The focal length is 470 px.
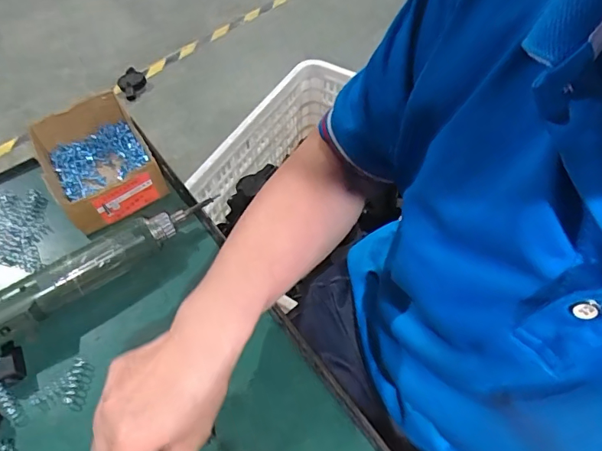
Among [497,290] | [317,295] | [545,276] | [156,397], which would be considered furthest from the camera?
[317,295]

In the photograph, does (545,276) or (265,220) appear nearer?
(545,276)

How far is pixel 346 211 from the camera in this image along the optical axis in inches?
15.83

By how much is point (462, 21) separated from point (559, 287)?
14.9cm

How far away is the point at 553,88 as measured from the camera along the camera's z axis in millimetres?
196

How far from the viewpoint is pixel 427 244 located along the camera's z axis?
0.31m

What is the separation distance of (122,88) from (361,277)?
1.77 meters

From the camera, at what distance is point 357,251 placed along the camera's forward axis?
0.55 meters

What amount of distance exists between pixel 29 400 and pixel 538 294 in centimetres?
39.6

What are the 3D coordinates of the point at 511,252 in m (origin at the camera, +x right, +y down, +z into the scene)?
(0.108, 0.014, 0.251)

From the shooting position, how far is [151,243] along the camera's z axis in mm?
445

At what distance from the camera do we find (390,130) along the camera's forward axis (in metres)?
0.35

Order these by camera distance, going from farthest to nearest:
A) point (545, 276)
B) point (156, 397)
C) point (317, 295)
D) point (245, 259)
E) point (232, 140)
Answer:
point (232, 140)
point (317, 295)
point (245, 259)
point (156, 397)
point (545, 276)

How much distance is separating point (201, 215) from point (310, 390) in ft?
0.68

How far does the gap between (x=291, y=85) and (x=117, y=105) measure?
0.76m

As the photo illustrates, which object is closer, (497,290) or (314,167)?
(497,290)

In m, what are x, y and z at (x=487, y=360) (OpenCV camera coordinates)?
(0.113, 0.082, 0.295)

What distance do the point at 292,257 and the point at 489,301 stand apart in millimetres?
152

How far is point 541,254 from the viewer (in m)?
0.24

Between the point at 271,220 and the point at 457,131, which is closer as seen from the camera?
the point at 457,131

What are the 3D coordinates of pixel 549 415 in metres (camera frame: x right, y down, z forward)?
(0.137, 0.105, 0.271)

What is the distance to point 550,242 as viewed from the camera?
0.23m

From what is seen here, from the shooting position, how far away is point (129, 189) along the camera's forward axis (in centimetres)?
46.5
